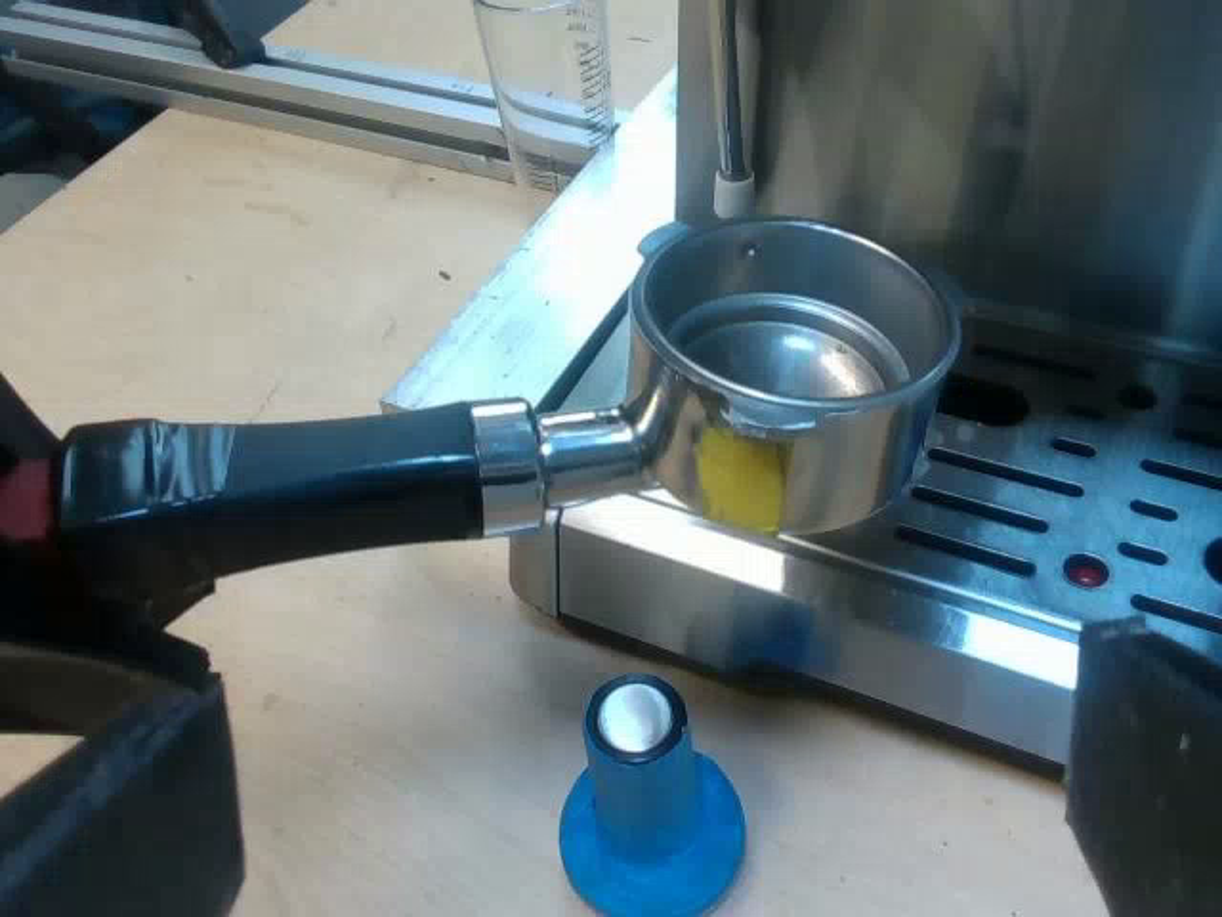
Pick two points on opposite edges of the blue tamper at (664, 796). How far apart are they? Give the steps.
Actual size ≈ 4.7 cm
Opposite edges: (568, 796), (737, 796)
Size in the image = 737 − 568 = 169 px
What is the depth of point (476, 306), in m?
0.409
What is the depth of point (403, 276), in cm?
50.8
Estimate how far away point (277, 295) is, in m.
0.509
